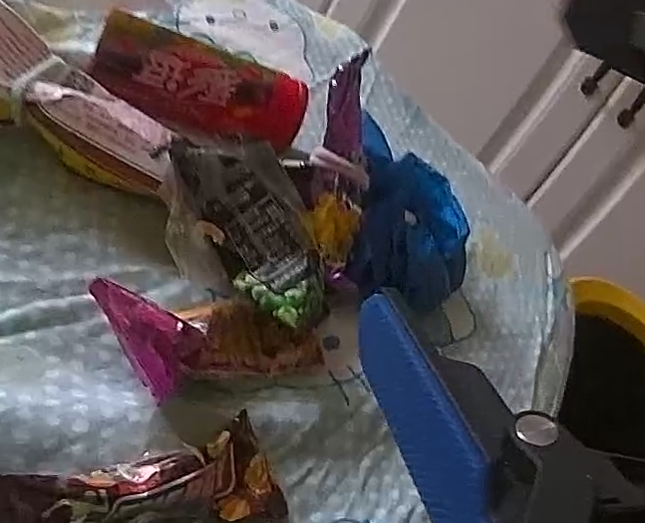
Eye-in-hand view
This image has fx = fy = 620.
Operator: So how far is the red tube at <200, 87> from the brown candy wrapper at <131, 500>? Report lengths in millimeters. Tell me briefly.
Robot: It's about 165 mm.
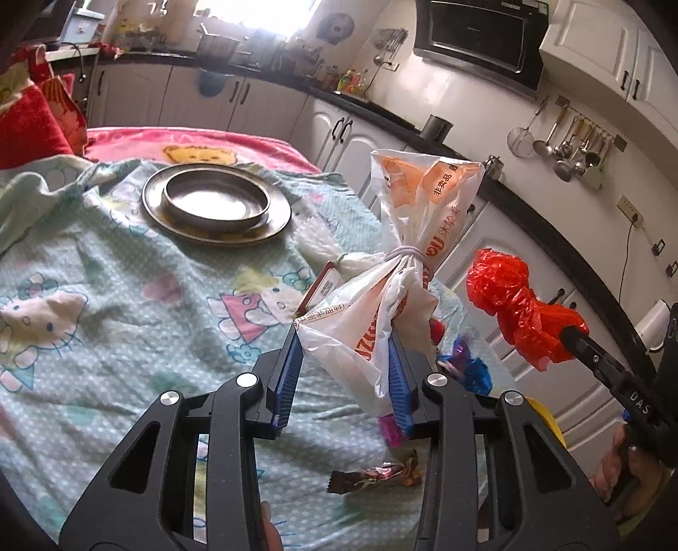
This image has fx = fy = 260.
Operator: So how far is the white tied bag at <398, 271> from the point at <538, 286>? Report lengths in millimeters. Tell me briefly.
Robot: It's about 745 mm.
